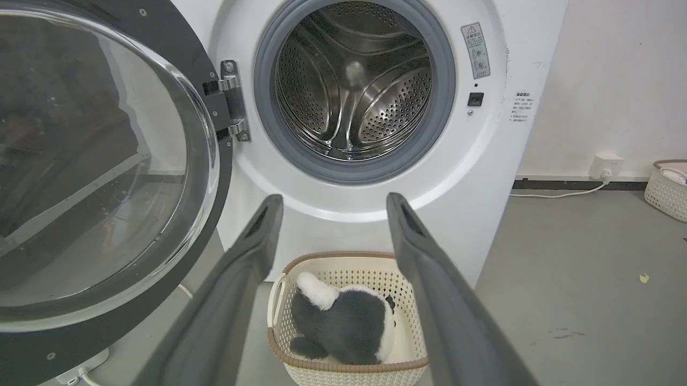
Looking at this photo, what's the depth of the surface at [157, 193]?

Approximately 13.9 in.

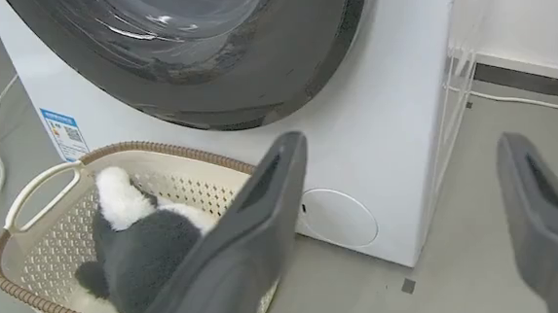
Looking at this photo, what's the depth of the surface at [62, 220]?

Approximately 26.6 in.

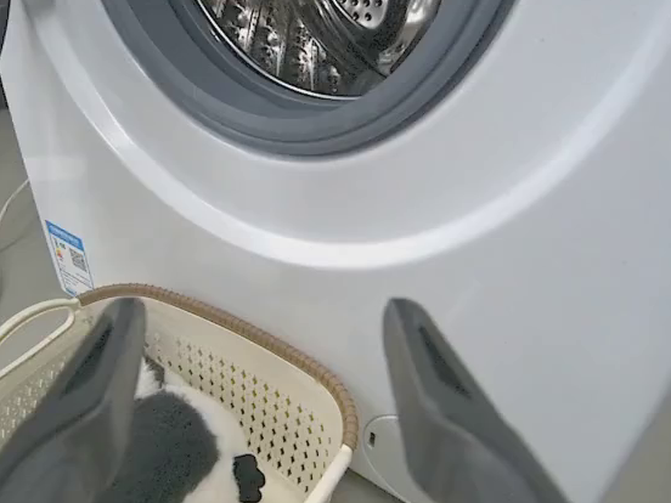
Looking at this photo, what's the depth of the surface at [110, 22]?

Approximately 18.4 in.

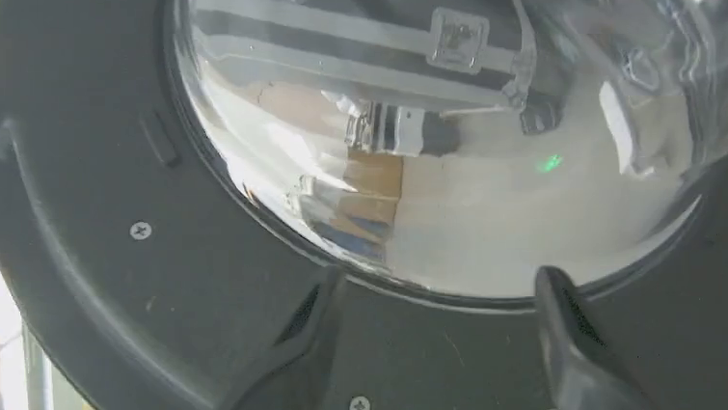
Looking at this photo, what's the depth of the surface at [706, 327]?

Approximately 7.8 in.

